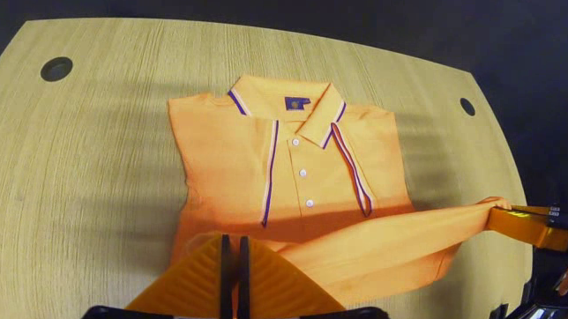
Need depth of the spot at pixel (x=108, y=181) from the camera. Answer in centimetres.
About 28.6 centimetres.
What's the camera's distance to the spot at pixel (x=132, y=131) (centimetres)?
Estimated at 32.3 centimetres.
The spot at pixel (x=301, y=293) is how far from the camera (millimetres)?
Roughly 104 millimetres from the viewpoint.
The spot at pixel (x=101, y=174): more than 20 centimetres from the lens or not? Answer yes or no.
Yes
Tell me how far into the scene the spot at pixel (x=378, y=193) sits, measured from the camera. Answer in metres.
Looks like 0.394 metres.
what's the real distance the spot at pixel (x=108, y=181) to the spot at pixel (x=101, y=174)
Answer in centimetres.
approx 1.4 centimetres
